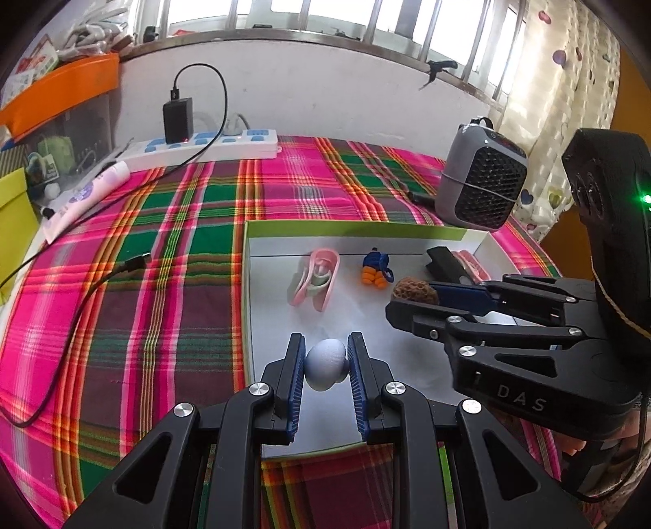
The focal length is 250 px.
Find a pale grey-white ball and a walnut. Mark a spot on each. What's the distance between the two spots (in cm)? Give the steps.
Pale grey-white ball: pixel (324, 363), depth ≈ 10.2 cm
Walnut: pixel (415, 290), depth ≈ 14.7 cm
Difference in the image plane ≈ 6.2 cm
Depth difference = 14.7 − 10.2 = 4.5 cm
Total distance = √(difference in the image plane² + depth difference²) = √(6.2² + 4.5²) = 7.7 cm
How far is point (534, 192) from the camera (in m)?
0.527
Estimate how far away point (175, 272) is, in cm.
16.7
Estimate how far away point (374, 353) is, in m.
0.153
